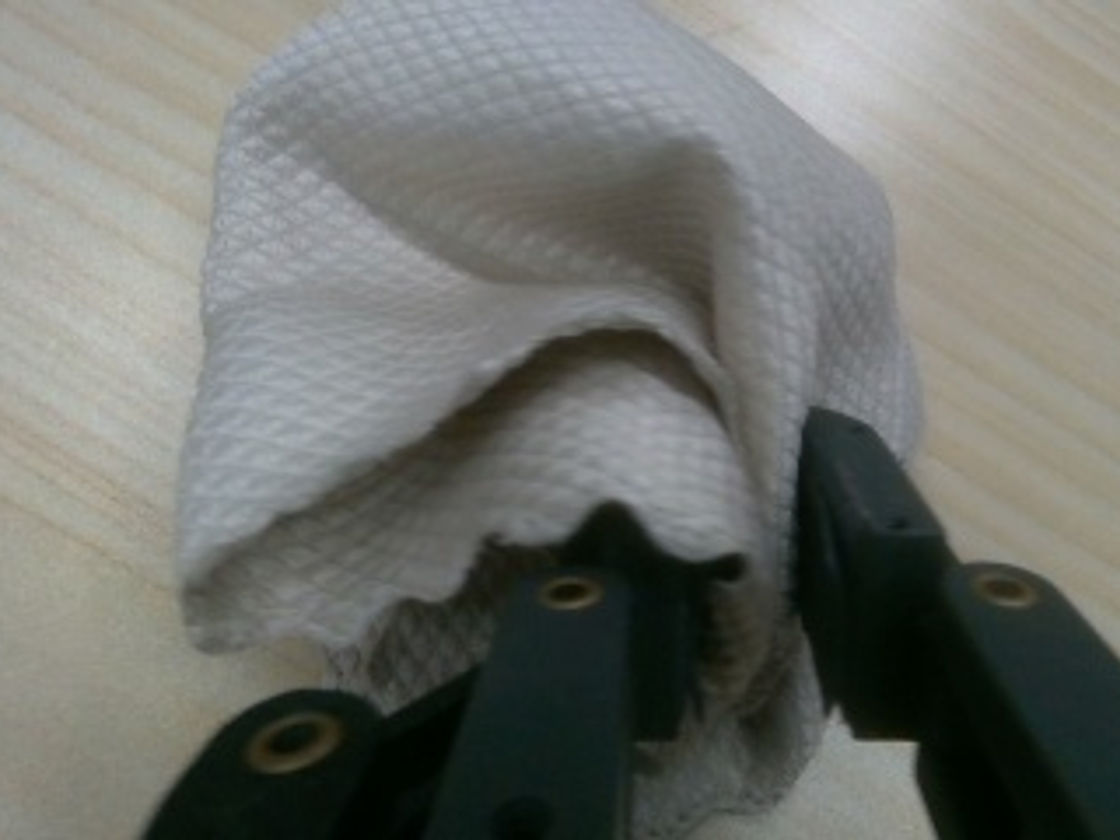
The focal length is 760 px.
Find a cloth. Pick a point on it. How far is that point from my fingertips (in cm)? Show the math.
Where the fingertips would meet: pixel (734, 464), depth: about 11.2 cm
Cloth: pixel (547, 267), depth: about 9.2 cm
Ahead = object depth - fingertip depth = 9.2 - 11.2 = -2.0 cm
Right of the fingertips: about -2.4 cm
Down from the fingertips: about -2.5 cm
Distance = sqrt(ahead^2 + right^2 + down^2) = sqrt((-2.0)^2 + (-2.4)^2 + (-2.5)^2) = 4.0 cm
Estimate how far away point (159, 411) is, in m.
0.11
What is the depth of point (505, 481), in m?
0.08
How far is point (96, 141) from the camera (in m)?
0.12
